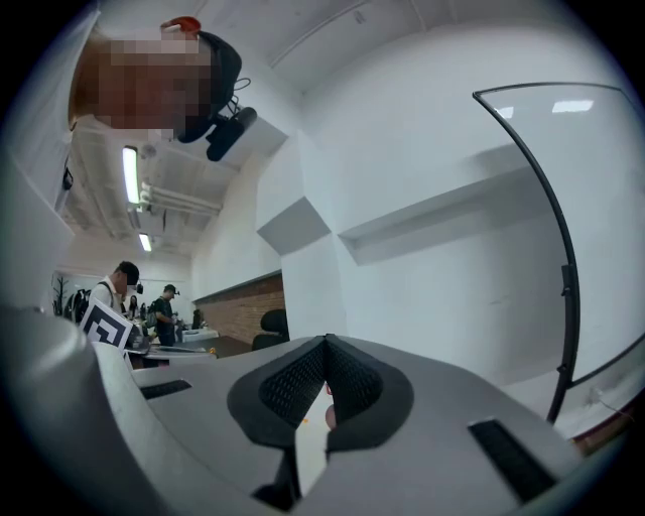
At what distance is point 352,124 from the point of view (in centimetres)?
67.7

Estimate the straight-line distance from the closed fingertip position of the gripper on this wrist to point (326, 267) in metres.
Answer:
0.550

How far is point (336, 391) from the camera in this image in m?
0.086

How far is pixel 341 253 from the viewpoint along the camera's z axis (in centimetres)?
66.3

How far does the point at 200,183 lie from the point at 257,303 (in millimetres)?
2043

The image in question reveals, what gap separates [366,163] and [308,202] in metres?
0.321

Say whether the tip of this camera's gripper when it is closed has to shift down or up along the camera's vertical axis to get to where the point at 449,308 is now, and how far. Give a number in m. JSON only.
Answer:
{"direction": "down", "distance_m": 0.152}

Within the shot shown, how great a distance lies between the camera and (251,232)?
1.267 metres

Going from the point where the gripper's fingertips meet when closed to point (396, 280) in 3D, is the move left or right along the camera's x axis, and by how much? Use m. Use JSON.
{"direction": "right", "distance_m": 0.323}

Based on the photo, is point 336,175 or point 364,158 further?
point 336,175

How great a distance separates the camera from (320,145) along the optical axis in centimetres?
80.1

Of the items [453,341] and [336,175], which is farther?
[336,175]

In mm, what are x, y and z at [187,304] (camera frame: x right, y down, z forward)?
(-3630, 1270, 3134)

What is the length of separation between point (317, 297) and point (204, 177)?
94.92 inches

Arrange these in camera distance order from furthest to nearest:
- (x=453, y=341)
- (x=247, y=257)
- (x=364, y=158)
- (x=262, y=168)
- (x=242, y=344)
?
(x=242, y=344)
(x=247, y=257)
(x=262, y=168)
(x=364, y=158)
(x=453, y=341)

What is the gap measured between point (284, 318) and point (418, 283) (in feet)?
2.736

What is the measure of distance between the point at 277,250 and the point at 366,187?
1.845ft

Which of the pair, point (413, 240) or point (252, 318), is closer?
point (413, 240)

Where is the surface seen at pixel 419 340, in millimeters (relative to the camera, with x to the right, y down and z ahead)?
(399, 350, 534)

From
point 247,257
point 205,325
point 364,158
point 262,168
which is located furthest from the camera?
point 205,325

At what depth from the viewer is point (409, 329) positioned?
1.865ft

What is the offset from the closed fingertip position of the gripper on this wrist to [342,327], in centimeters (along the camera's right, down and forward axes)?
(7.5, 22.6, 46.5)

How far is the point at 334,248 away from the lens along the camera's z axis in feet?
2.104

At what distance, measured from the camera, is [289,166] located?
26.37 inches

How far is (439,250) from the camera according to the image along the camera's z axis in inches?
21.11

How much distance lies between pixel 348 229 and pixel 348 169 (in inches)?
11.78

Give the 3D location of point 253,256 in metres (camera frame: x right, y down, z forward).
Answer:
(-0.590, -0.004, 1.189)
